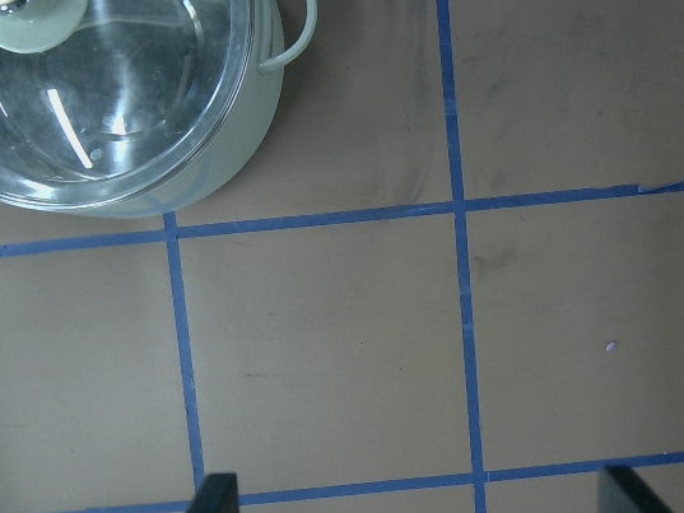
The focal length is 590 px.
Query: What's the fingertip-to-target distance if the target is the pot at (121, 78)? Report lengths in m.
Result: ~0.373 metres
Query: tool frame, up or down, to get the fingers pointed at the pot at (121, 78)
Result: up
